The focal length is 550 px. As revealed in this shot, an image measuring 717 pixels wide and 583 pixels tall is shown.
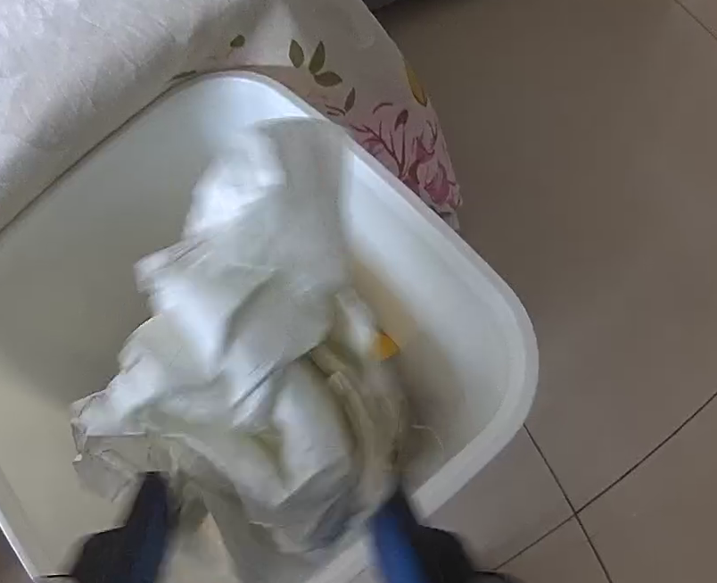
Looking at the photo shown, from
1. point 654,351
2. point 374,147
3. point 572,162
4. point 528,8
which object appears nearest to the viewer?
point 374,147

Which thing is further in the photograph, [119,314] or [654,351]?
[654,351]

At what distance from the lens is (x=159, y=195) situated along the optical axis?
0.943ft

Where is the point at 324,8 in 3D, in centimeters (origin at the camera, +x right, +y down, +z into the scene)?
(-1.2, -14.1, 24.8)

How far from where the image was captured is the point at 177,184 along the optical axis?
0.29 meters

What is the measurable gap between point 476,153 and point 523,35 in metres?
0.20

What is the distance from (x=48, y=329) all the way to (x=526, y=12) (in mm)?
632

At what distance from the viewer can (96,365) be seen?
1.154ft

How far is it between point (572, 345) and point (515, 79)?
0.978ft

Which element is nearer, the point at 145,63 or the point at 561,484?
the point at 145,63

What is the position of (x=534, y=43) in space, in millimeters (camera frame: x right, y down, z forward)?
(218, -296, 588)

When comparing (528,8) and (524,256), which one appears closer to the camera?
(524,256)

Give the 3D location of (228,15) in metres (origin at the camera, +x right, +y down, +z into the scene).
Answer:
(-0.052, -0.123, 0.216)

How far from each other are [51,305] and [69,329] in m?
0.03

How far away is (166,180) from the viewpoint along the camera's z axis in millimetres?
283

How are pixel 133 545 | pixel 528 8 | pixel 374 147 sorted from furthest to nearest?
1. pixel 528 8
2. pixel 374 147
3. pixel 133 545

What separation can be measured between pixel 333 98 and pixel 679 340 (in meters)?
0.40

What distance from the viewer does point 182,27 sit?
209 millimetres

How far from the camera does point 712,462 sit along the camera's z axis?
1.412 feet

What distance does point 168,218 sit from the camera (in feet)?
1.01

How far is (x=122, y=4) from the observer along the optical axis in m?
0.22

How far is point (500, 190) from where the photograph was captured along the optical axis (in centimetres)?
52.0

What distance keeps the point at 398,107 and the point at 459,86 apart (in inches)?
10.69
